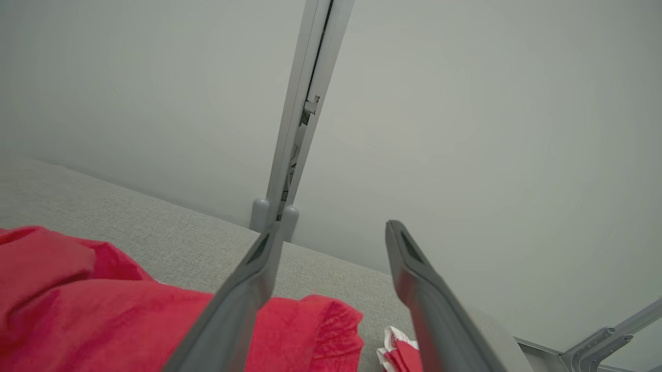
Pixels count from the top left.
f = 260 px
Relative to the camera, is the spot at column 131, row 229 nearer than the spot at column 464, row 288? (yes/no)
yes
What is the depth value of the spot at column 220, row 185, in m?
0.619
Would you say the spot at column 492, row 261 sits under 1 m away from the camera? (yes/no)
yes
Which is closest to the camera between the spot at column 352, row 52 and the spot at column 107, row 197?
spot at column 107, row 197
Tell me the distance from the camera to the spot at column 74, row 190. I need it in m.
0.309
